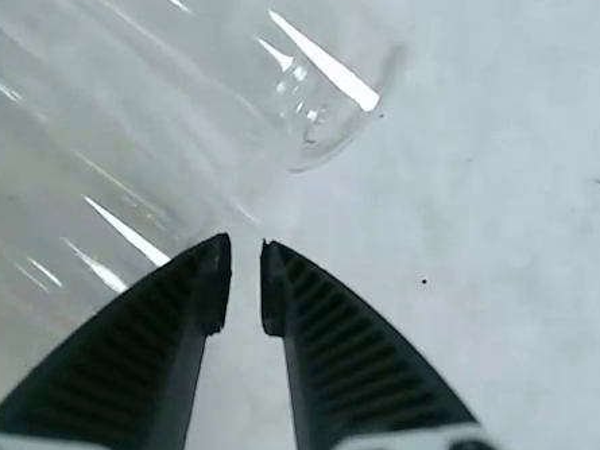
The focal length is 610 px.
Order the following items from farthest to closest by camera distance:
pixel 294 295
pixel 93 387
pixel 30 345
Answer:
pixel 30 345 → pixel 294 295 → pixel 93 387

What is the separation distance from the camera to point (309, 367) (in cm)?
10.2

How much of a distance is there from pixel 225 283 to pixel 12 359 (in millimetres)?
63

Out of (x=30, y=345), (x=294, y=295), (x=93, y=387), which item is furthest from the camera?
(x=30, y=345)

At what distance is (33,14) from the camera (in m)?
0.154

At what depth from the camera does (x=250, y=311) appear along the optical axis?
6.38 inches

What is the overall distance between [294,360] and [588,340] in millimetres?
107

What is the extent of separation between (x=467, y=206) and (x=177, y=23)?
0.306 ft

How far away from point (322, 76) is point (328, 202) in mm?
35

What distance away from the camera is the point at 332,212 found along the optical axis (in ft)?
0.540

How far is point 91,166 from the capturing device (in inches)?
6.14

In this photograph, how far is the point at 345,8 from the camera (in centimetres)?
16.5

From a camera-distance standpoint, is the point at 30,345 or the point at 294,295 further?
the point at 30,345

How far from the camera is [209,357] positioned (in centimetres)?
16.1

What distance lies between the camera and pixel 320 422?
90mm

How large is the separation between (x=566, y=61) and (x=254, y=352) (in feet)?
0.391

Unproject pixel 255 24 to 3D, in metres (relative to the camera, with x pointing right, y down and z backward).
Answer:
(-0.012, -0.054, -0.161)

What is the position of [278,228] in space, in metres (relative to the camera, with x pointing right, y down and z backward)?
(-0.006, 0.001, -0.163)

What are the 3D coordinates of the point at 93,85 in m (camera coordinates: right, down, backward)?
(-0.054, -0.036, -0.156)

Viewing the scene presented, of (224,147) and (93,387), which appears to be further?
(224,147)

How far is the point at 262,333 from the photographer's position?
0.534 ft

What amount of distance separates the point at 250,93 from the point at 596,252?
0.106m
